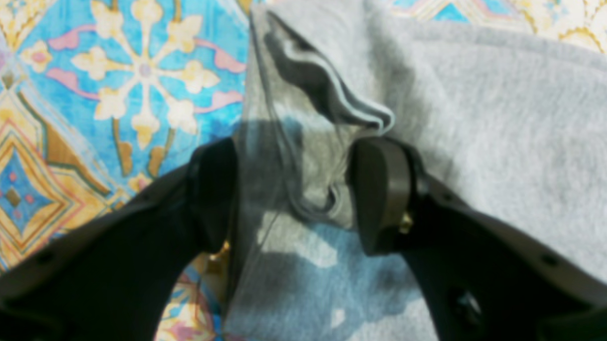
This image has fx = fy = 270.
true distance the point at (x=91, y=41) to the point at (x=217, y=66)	5 cm
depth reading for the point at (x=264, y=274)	12 cm
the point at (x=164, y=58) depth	11 cm
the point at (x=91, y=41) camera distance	11 cm
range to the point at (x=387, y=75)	10 cm
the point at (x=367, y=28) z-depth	10 cm
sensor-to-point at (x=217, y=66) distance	11 cm
